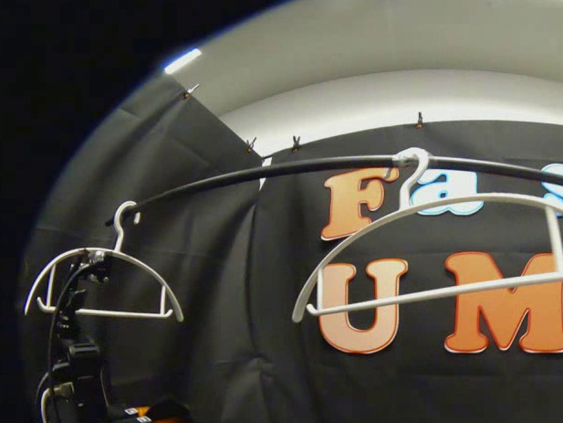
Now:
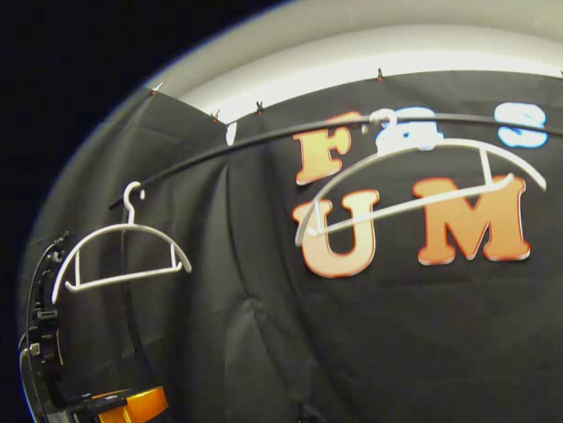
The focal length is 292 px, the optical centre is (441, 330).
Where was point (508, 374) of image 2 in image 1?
out of view
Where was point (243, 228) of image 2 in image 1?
[260, 281]
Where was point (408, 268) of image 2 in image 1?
[433, 352]
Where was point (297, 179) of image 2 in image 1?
[323, 234]
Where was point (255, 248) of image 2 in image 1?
[271, 305]
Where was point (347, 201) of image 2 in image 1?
[372, 268]
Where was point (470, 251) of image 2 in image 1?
[504, 341]
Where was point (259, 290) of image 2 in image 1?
[269, 350]
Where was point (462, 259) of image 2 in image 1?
[494, 348]
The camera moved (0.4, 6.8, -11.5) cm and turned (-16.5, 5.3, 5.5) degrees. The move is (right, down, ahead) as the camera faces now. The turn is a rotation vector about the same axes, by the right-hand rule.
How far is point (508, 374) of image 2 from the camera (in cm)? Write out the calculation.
Match in image 1: out of view, so can't triangulate
Estimated depth ~ 104.6 cm
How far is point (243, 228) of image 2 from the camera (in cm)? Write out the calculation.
Match in image 1: (260, 281)
Lens distortion: too large to triangulate
Estimated depth ~ 83.7 cm
